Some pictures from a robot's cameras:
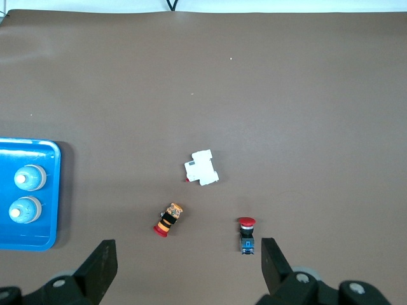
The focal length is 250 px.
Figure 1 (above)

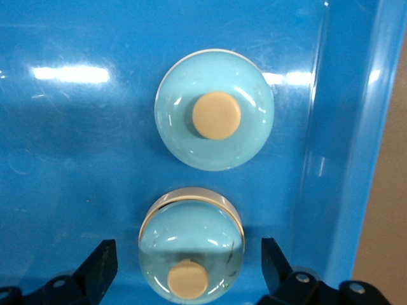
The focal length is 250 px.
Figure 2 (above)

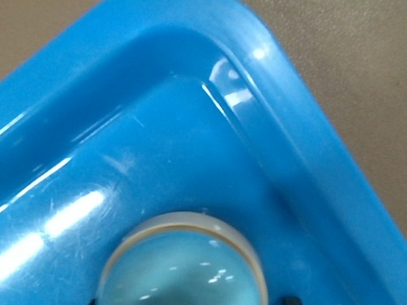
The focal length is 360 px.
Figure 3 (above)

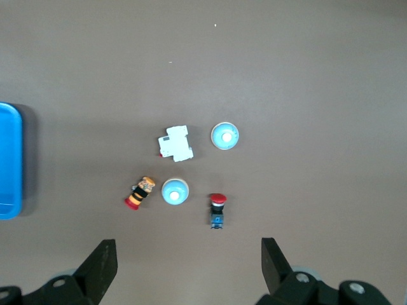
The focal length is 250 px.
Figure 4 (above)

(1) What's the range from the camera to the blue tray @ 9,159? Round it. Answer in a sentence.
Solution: In camera coordinates, the blue tray @ 9,159 has a depth of 0.56m.
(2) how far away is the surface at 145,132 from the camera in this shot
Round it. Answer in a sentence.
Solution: From the lens, the surface at 145,132 is about 0.57m away.
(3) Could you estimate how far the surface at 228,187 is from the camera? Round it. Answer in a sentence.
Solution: Looking through the camera, the surface at 228,187 is about 0.61m away.
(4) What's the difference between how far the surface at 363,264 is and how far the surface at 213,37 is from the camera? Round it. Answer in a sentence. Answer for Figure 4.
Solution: The surface at 363,264 is farther from the camera than the surface at 213,37 by 0.12m.
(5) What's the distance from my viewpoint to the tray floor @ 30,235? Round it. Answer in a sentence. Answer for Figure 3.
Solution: The camera is separated from the tray floor @ 30,235 by 0.15m.
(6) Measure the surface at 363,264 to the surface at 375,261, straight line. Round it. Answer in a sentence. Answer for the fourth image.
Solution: A string stretched from the surface at 363,264 to the surface at 375,261 would measure 0.03m.
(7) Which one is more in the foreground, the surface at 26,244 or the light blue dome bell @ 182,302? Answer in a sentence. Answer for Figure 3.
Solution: Comparing the surface at 26,244 with the light blue dome bell @ 182,302, the nearer to the camera is the light blue dome bell @ 182,302.
